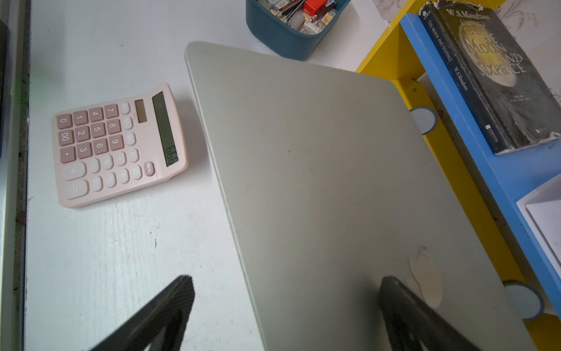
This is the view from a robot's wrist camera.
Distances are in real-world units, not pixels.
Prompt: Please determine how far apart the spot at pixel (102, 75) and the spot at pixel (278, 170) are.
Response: 33.7 cm

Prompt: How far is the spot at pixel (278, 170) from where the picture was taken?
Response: 10.3 cm

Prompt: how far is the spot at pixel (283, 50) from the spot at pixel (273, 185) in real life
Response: 34.7 cm

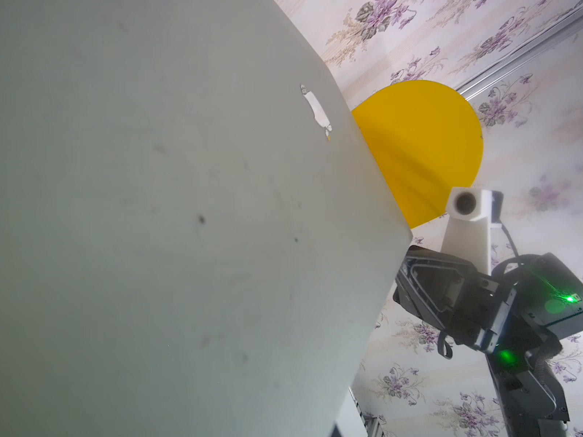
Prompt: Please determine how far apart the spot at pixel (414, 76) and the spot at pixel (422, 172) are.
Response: 26.6 cm

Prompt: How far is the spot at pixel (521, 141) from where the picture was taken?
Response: 60.6 cm

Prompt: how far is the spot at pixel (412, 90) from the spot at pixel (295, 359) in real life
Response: 39.5 cm

